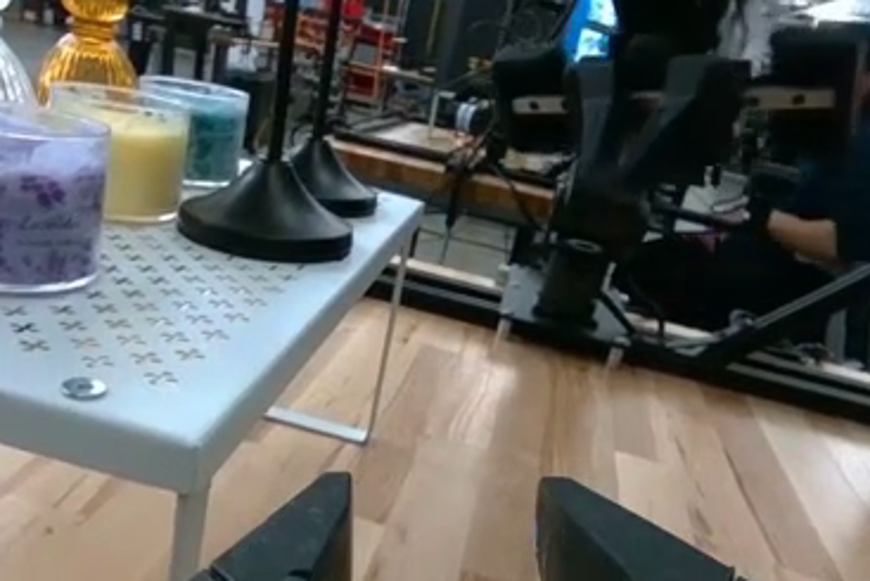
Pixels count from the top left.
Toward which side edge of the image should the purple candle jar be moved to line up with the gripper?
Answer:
Right.
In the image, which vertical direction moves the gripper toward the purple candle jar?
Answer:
Up.
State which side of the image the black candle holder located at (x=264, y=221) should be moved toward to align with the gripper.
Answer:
Right.
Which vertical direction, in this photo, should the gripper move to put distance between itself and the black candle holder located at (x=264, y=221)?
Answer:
Down.
